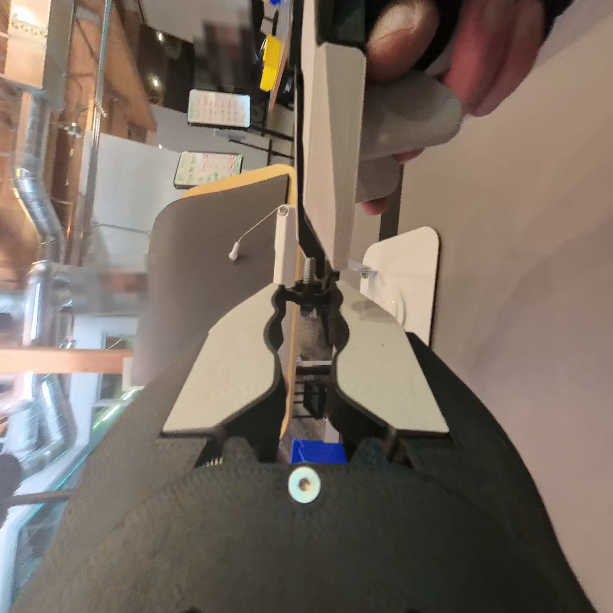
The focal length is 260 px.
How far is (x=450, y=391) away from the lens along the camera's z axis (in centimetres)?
7.2

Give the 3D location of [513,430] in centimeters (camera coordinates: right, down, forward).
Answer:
(16.7, 10.0, 20.7)

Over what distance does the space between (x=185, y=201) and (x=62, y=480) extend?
397.6cm

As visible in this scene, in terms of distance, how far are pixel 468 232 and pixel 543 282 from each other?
0.089 m

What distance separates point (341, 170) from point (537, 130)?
0.243m

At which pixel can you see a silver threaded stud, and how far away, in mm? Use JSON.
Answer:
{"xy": [309, 267], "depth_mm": 127}

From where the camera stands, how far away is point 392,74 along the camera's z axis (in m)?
0.084

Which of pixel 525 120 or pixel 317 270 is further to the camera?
pixel 525 120

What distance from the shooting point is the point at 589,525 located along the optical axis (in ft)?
0.532

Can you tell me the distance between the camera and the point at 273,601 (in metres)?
0.037

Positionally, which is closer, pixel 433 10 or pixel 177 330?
pixel 433 10

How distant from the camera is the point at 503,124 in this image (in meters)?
0.239

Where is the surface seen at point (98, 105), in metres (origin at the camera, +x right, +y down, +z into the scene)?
(-2.926, -2.827, 3.617)

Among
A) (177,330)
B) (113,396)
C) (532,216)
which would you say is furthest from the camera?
(113,396)

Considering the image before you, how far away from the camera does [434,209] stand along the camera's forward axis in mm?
311

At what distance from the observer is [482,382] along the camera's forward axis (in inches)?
9.24

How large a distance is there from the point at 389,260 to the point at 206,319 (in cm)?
27.0

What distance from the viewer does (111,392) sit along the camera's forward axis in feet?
11.729
